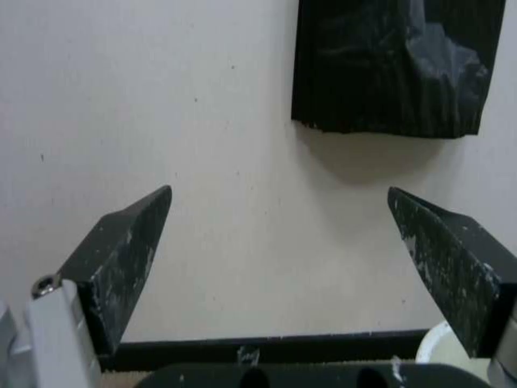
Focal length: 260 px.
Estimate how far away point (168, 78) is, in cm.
41.3
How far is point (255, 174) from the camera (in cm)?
46.8
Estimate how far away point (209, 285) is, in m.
0.522
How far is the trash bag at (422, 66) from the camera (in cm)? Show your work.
Real size ≈ 29.9 cm
Endpoints: (295, 59), (492, 70)
Size in the image = √((492 - 295)² + (70 - 59)²) = 197 px
Distance = focal length × real size / size in the image = 260 × 29.9 / 197 = 39.5 cm
